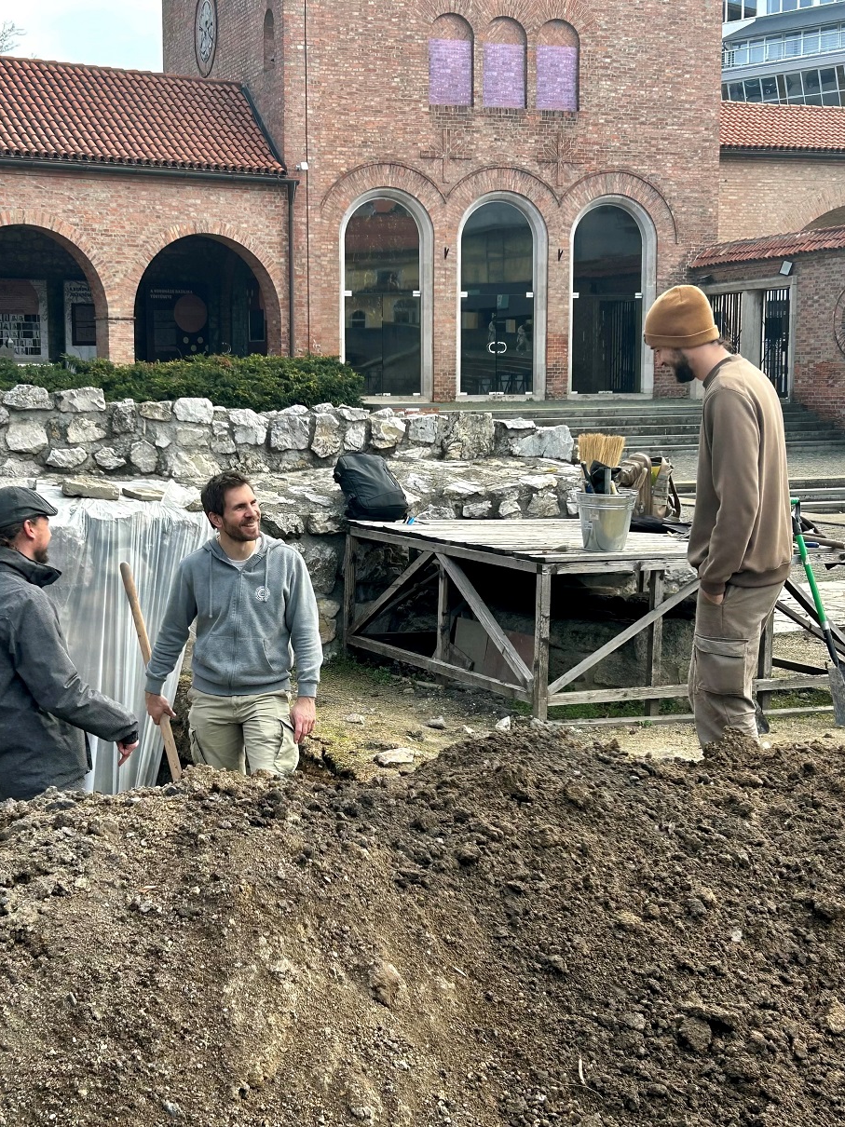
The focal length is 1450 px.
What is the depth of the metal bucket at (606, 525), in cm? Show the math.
Endpoints: (606, 494), (606, 552)
Physical size ≈ 28.5 cm
Size in pixels = 552 - 494 = 58 px
Depth = focal length * physical size / size in pixels = 1450 * 28.5 / 58 = 712.5 cm
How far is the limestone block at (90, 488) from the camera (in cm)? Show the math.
Endpoints: (61, 485), (120, 490)
Physical size ≈ 31.8 cm
Size in pixels = sqrt((120 - 61)^2 + (490 - 485)^2) = 59 px
Depth = focal length * physical size / size in pixels = 1450 * 31.8 / 59 = 781.5 cm
